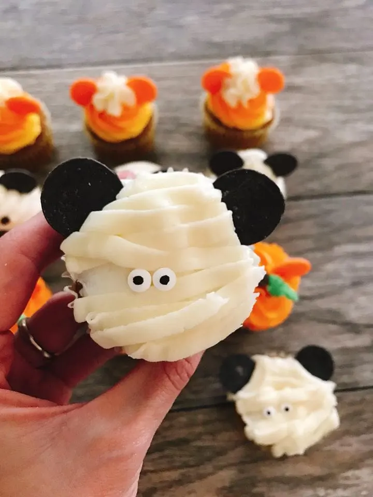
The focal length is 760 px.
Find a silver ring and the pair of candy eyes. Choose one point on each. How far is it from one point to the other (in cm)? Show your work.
Silver ring: at (32, 339), depth ~ 35.0 cm
Pair of candy eyes: at (146, 279), depth ~ 26.9 cm
Gap across the image ~ 6.5 cm
Depth gap = 35.0 - 26.9 = 8.1 cm
Distance = sqrt(gap across the image**2 + depth gap**2) = sqrt(6.5**2 + 8.1**2) = 10.4 cm
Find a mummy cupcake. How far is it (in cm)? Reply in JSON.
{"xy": [161, 254], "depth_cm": 27.1}
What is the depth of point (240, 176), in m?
0.282
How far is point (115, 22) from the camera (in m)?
0.464
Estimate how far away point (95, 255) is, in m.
0.274
